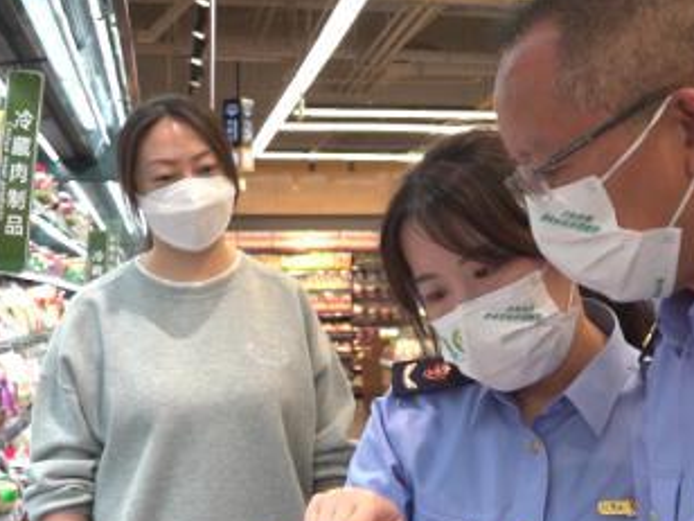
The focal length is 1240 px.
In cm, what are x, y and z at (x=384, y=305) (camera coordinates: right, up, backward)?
(63, -75, -2086)

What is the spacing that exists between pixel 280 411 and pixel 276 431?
0.04 m

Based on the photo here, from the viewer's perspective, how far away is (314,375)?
252 cm

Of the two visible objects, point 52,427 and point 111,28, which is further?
point 111,28

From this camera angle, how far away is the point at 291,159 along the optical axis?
68.1 ft

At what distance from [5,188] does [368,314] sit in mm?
16738

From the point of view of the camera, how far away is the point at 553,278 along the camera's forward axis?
1575 mm

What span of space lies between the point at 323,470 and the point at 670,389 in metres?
1.36

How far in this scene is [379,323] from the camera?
68.4 ft

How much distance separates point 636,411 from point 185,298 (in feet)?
3.88

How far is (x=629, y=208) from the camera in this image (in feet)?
3.89

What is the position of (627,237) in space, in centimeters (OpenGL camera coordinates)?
(28, 2, -120)

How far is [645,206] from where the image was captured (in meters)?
1.17

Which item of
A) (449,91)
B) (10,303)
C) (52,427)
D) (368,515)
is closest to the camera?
(368,515)

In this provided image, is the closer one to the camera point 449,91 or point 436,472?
point 436,472

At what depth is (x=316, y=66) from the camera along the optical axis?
9.57m

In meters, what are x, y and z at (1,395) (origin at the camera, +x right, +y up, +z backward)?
(-1.17, -0.47, -4.48)

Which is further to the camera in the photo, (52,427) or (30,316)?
(30,316)

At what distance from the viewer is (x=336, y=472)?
8.12 ft

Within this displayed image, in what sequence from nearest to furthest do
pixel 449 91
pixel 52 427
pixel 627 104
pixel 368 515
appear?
pixel 627 104 → pixel 368 515 → pixel 52 427 → pixel 449 91

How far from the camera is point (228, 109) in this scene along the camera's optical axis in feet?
37.5

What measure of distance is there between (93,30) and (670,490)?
471 cm

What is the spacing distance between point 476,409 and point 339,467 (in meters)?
0.90
